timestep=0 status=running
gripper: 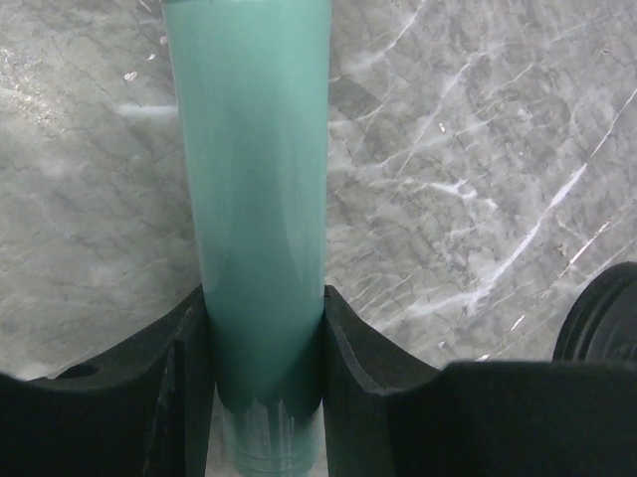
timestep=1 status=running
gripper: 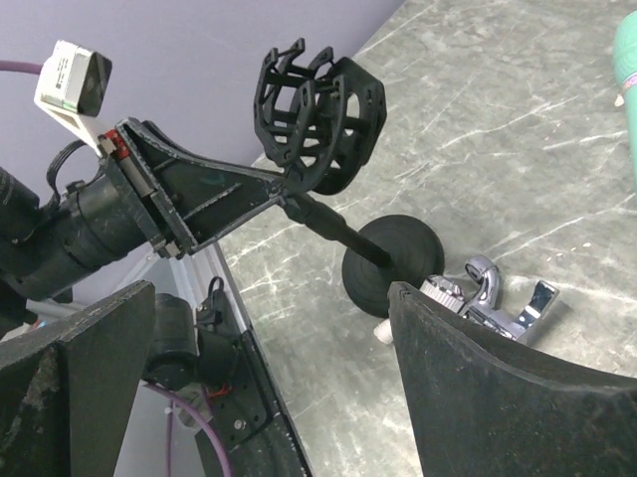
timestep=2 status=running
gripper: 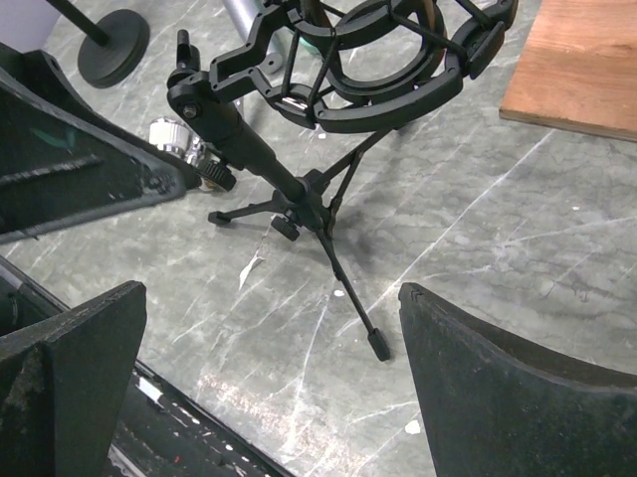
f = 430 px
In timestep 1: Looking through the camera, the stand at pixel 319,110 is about 24.6 cm away.
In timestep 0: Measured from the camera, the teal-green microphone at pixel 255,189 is 9.5 cm away.
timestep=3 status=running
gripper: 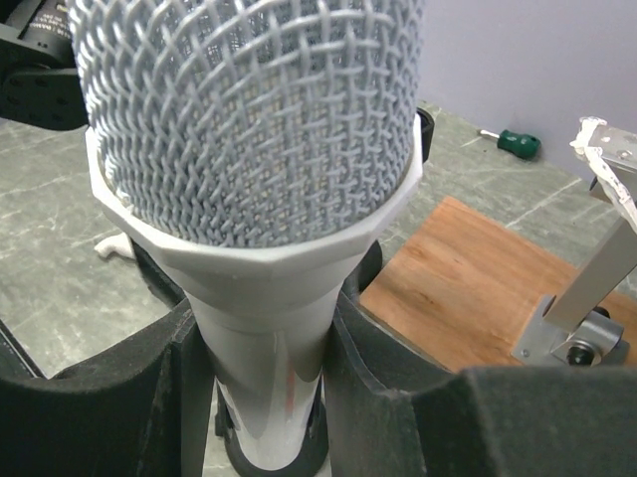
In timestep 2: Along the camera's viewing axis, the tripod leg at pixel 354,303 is 31.9 cm out.
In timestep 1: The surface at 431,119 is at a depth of 50.2 cm.
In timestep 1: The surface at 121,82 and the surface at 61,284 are 35.2 cm apart.
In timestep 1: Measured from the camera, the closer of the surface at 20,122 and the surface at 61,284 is the surface at 61,284.
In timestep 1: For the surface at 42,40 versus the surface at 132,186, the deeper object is the surface at 42,40.
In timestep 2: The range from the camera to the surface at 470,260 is 31.2 cm.
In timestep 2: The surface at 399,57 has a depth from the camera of 38.1 cm.
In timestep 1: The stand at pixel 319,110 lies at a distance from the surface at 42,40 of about 42.7 cm.
